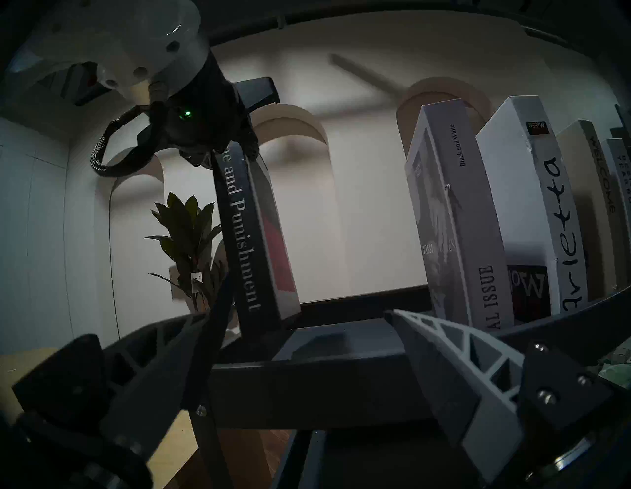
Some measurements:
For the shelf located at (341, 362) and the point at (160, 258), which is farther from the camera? The point at (160, 258)
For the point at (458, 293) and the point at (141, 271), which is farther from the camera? The point at (141, 271)
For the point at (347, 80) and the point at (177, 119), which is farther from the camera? The point at (347, 80)
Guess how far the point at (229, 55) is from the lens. ~180 centimetres
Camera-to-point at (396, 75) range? ~161 centimetres
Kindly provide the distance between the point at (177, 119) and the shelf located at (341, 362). ~23 centimetres
